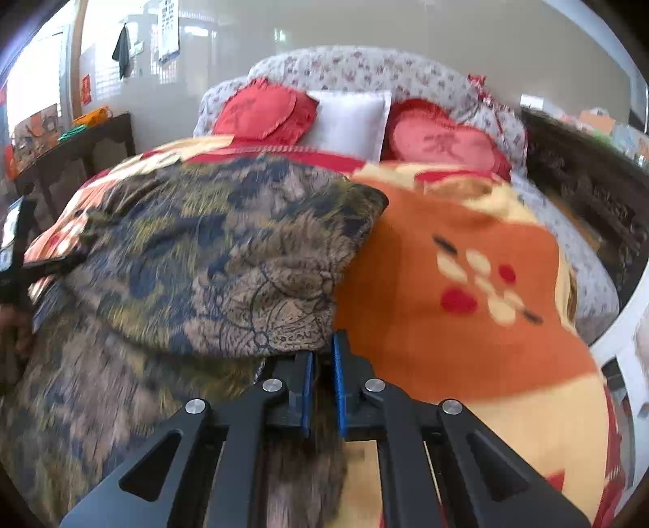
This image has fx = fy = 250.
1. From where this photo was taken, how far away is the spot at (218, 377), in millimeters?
132 mm.
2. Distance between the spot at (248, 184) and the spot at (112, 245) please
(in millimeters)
190 mm.
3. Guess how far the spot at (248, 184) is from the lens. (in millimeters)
253 mm.
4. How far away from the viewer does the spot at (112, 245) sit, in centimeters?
22.2 cm.
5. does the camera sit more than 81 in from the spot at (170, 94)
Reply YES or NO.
NO.
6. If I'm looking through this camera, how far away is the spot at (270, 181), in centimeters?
25.7 cm.
